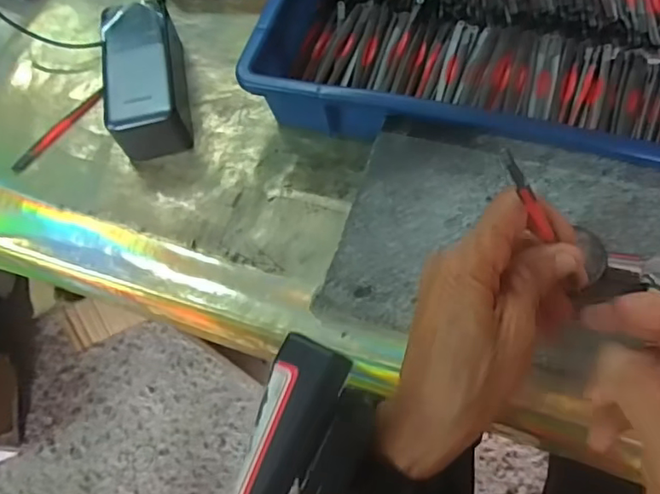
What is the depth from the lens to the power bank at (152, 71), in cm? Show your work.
Edge pixels: (134, 2), (152, 159)
Physical size across the line of sight ~ 13.3 cm
Size in pixels = sqrt((152 - 134)**2 + (159 - 2)**2) = 158 px
Focal length ~ 570 px
Depth = focal length * physical size / size in pixels = 570 * 13.3 / 158 = 48.0 cm
